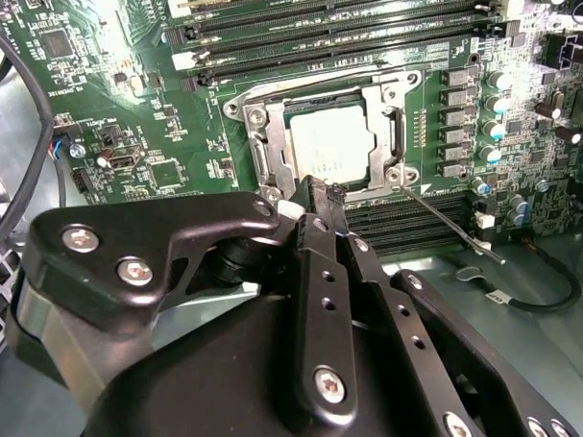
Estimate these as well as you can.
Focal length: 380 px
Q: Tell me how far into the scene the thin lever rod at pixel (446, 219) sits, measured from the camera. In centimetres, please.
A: Close to 23.6 cm.
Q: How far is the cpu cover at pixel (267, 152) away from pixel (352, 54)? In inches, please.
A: Looks like 2.5 in.
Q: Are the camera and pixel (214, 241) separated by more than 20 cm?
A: nope
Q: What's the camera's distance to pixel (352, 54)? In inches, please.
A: Estimated at 7.3 in.
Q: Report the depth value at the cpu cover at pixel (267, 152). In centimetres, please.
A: Looks like 20.5 cm.
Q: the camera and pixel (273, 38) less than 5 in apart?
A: nope
